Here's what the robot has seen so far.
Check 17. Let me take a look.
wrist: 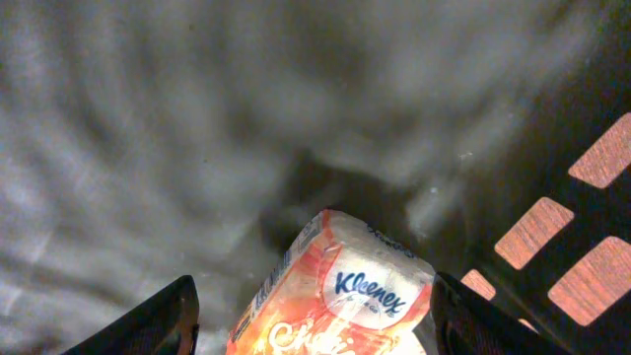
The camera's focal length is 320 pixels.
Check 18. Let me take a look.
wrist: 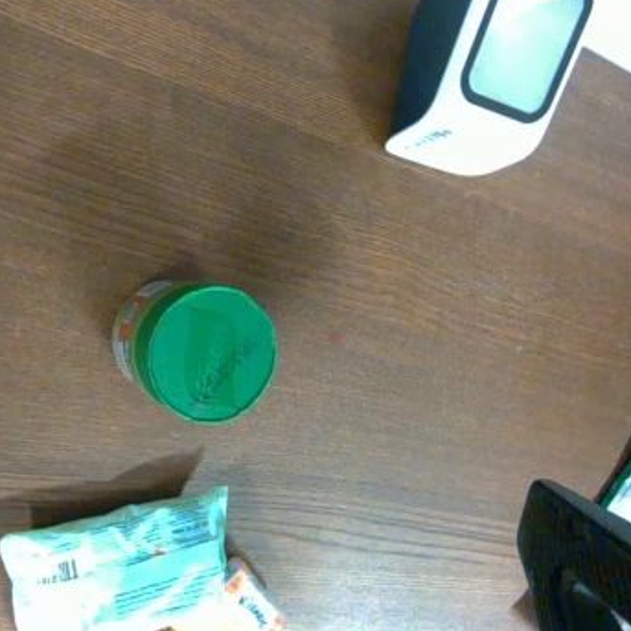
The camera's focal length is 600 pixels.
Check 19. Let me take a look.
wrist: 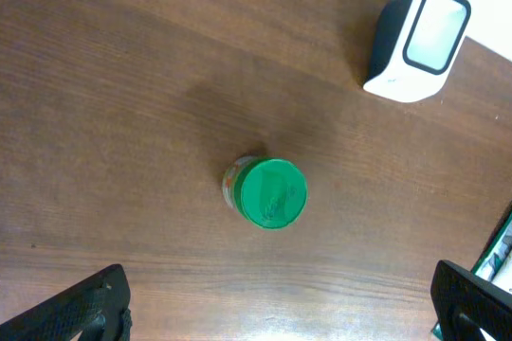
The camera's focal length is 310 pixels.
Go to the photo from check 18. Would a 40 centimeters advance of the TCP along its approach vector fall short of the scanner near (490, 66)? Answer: No
